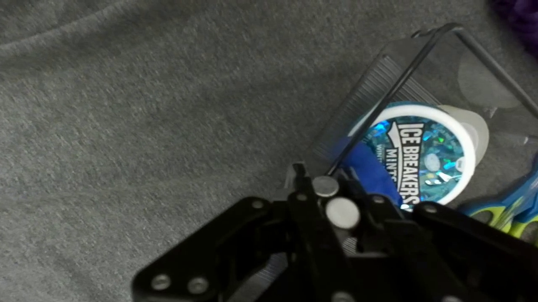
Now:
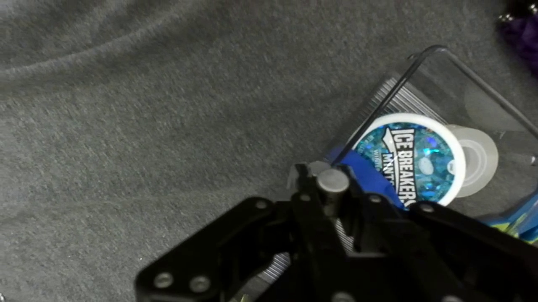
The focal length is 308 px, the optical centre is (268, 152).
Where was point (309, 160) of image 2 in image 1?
[294, 146]
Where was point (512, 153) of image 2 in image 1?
[504, 133]
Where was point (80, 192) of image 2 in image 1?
[53, 183]
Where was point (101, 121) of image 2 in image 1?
[71, 107]
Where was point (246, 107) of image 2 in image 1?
[225, 90]
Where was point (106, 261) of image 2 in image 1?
[85, 255]
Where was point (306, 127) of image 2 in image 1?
[289, 110]
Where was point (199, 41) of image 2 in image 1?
[173, 19]
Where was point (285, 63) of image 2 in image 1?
[265, 42]
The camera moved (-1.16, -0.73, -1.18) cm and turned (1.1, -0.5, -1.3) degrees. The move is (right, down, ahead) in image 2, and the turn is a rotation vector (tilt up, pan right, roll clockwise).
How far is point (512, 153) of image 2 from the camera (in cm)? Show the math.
In image 1: (504, 133)
Lens distortion: small
Corrected for the turn = (504, 133) rotated by (-1.1, 0.5, 1.3) degrees = (508, 144)
Parallax in y = 144 - 153 = -9 px, too small to triangulate
Depth by eye ≈ 25.8 cm
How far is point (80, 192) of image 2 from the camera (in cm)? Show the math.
In image 1: (53, 183)
Lens distortion: small
Corrected for the turn = (53, 183) rotated by (-1.1, 0.5, 1.3) degrees = (56, 184)
Parallax in x = 56 - 80 = -24 px
Pixels from centre = 56 - 268 = -212 px
Depth = (focal length * move right - pixels from centre * move ahead) / parallax = (308 * (-1.16) - (-212) * (-1.18)) / (-24) = (-357.28 - 250.16) / (-24) = -607.44 / (-24) = 25.3 cm
